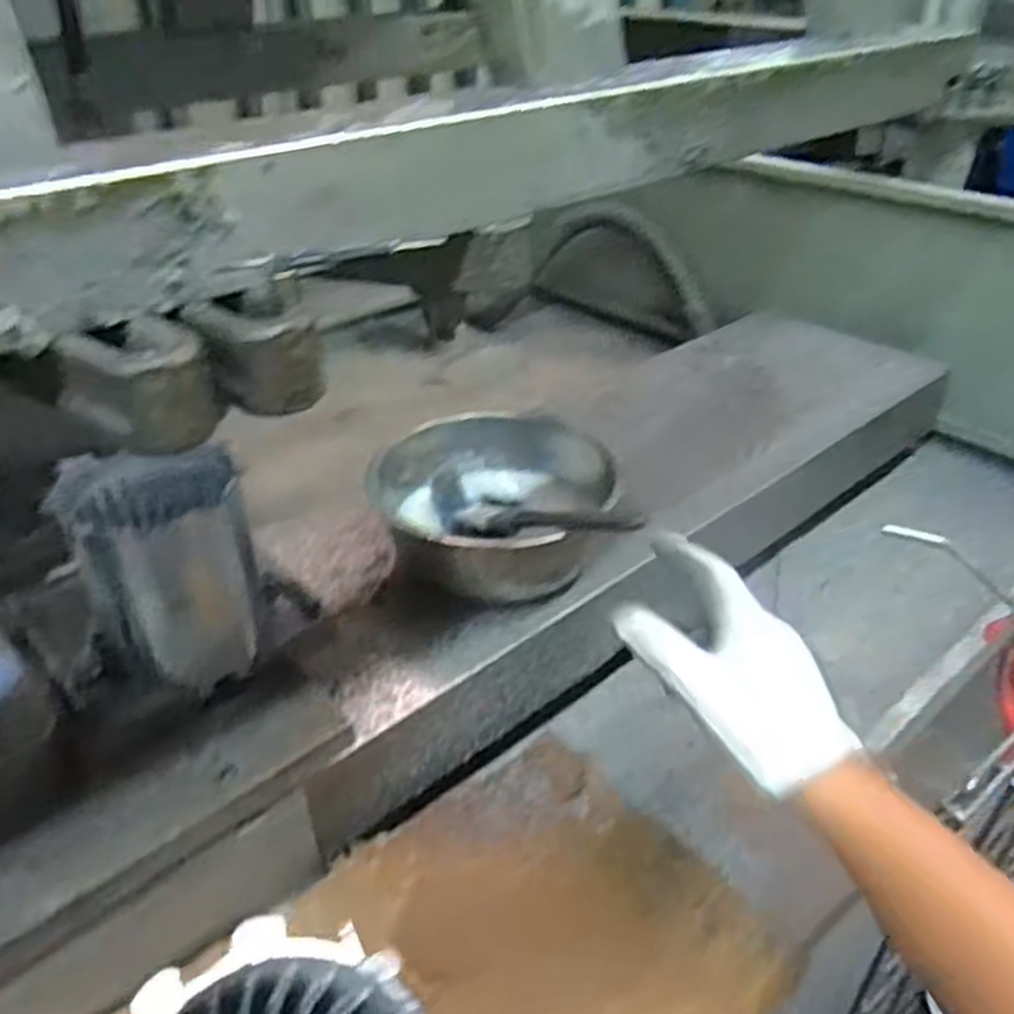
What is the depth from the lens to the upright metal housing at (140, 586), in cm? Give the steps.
Edge pixels: (204, 444), (204, 696)
Actual span across the view ≈ 14.3 cm
Apparent span = 696 − 444 = 252 px
Focal length ≈ 850 px
Depth = focal length × actual span / apparent span = 850 × 14.3 / 252 = 48.2 cm
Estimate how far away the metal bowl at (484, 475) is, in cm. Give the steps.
Edge pixels: (366, 489), (621, 489)
Actual span across the view ≈ 19.7 cm
Apparent span = 621 − 366 = 255 px
Depth = focal length × actual span / apparent span = 850 × 19.7 / 255 = 65.7 cm
